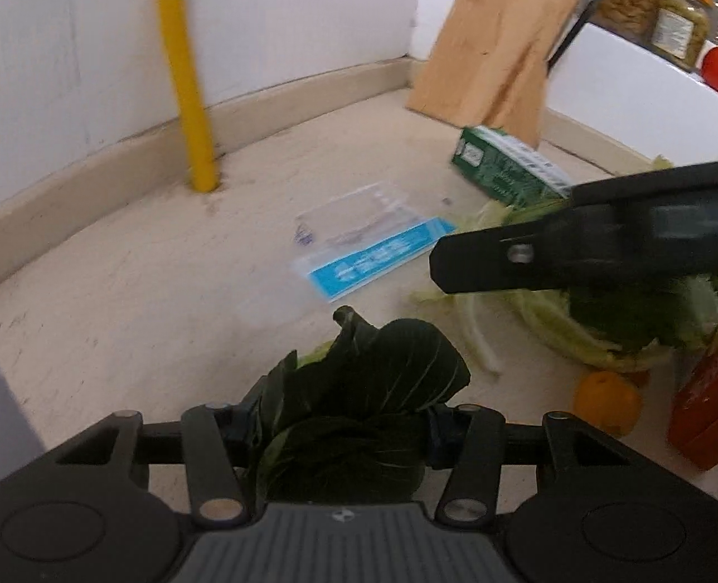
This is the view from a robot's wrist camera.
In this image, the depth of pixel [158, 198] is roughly 265 millimeters.
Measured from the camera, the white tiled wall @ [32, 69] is 157 millimeters away.
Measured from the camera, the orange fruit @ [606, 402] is 175 millimeters away.
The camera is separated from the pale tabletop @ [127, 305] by 197 millimeters.
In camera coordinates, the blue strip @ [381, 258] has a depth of 243 millimeters.
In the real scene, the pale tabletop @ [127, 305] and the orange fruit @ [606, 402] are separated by 251 millimeters, point to point.
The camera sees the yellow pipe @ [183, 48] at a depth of 220 millimeters.
